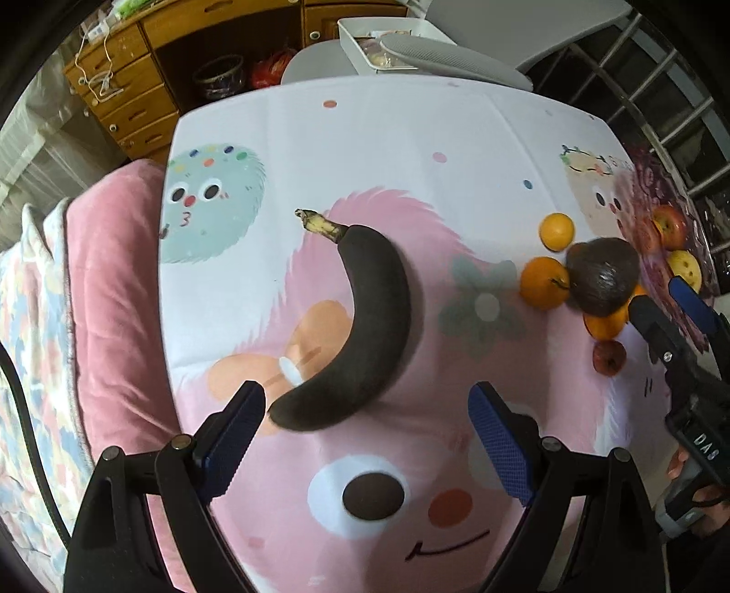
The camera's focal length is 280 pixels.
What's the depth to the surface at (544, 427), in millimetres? About 173 mm.
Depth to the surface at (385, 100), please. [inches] About 8.5 in.
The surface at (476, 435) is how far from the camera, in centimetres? About 16.9 cm.
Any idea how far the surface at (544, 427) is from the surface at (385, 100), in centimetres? About 32.2 cm.
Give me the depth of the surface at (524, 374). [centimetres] About 17.9 cm.
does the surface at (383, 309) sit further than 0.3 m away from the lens No.
